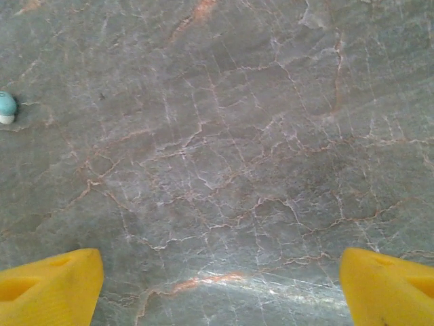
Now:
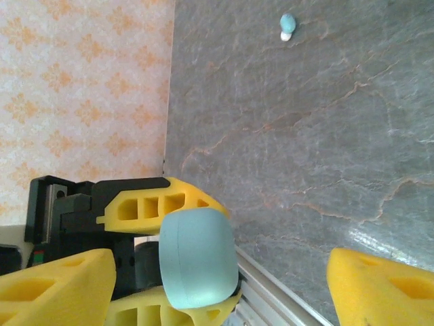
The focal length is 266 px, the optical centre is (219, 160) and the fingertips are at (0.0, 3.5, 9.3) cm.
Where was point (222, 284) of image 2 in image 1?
out of view
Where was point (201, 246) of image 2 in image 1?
out of view
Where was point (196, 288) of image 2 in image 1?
out of view
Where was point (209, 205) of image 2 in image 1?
out of view
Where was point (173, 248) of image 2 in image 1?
out of view
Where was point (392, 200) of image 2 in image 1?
[144, 315]
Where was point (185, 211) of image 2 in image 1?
out of view
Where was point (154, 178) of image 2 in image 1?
out of view
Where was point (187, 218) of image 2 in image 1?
out of view
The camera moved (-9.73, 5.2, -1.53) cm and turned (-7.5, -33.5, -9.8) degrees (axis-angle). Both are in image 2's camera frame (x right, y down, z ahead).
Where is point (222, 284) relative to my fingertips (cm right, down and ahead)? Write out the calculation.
Match in image 1: out of view, so can't triangulate
Depth ≈ 10.6 cm
Right of the camera = (x - centre x) × depth / focal length = (222 - 219) × 10.6 / 266 = 0.1 cm
Down from the camera = (y - centre y) × depth / focal length = (284 - 160) × 10.6 / 266 = 4.9 cm
From the fingertips = (right, down, depth) - fingertips = (0.1, 4.9, 10.6) - (0.0, 3.5, 9.3) = (0.1, 1.4, 1.3) cm
Would closing now pinch that exact spot? no
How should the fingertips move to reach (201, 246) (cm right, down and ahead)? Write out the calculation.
Match in image 1: out of view, so can't triangulate
Depth ≈ 10.6 cm
Right of the camera = (x - centre x) × depth / focal length = (201 - 219) × 10.6 / 266 = -0.7 cm
Down from the camera = (y - centre y) × depth / focal length = (246 - 160) × 10.6 / 266 = 3.4 cm
From the fingertips = (right, down, depth) - fingertips = (-0.7, 3.4, 10.6) - (0.0, 3.5, 9.3) = (-0.7, -0.1, 1.3) cm
Would closing now pinch that exact spot? maybe
